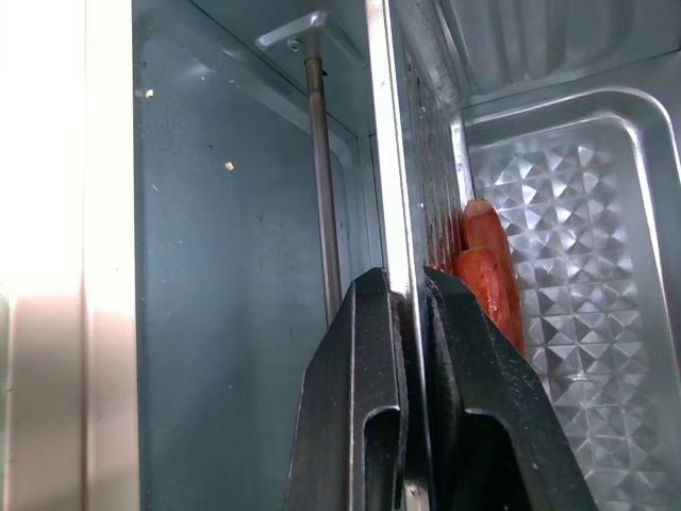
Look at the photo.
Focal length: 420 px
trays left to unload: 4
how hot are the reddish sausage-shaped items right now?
can't tell from a photo
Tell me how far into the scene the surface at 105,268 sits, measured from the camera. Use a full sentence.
The z-distance from the camera to the surface at 105,268 is 10.0cm.
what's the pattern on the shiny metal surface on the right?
It has a raised grid of small pyramid or diamond shapes.
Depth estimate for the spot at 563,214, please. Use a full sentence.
The depth at the spot at 563,214 is 22.4cm.
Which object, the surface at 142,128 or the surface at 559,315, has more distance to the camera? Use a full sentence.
In terms of distance to the camera, between the surface at 142,128 and the surface at 559,315 the larger belongs to the surface at 559,315.
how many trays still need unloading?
4 trays
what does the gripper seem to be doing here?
gripping a thin metal edge, maybe to move it
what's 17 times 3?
17 times 3 is 51.
